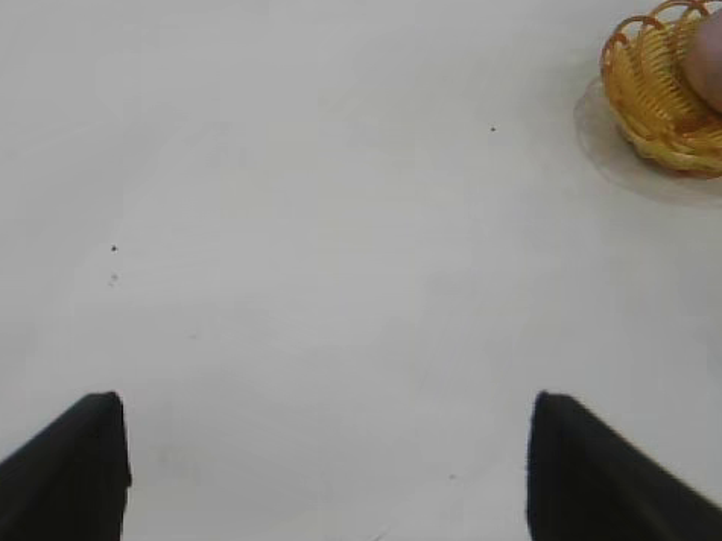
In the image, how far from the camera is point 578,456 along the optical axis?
4.07 inches

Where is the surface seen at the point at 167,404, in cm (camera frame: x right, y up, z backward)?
(-9.1, -6.3, -36.6)

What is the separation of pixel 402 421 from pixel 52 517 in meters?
0.281

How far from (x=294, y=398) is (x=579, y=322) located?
0.147m

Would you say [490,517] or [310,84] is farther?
[310,84]

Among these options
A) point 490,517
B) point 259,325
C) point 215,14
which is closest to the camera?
point 490,517

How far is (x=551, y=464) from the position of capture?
11.4cm

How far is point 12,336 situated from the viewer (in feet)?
1.260

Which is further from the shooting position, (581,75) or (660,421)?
(581,75)

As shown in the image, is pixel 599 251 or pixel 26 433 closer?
pixel 26 433

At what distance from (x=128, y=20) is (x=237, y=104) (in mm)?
112

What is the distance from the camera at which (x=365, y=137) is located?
1.533ft

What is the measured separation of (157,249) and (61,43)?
18.7cm

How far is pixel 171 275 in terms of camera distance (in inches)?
16.02

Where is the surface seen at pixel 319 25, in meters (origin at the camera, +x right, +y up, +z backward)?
(-0.028, 0.164, -0.525)

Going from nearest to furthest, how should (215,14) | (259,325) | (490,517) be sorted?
1. (490,517)
2. (259,325)
3. (215,14)

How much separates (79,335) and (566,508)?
324mm

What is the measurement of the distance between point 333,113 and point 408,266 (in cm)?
12.1

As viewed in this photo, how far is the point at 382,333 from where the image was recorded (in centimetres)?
39.1

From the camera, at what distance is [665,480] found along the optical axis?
9.6 cm

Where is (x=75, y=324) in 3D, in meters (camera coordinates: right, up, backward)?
(-0.143, -0.027, -0.389)

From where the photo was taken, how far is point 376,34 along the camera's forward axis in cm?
52.1

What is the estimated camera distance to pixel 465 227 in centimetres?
43.1
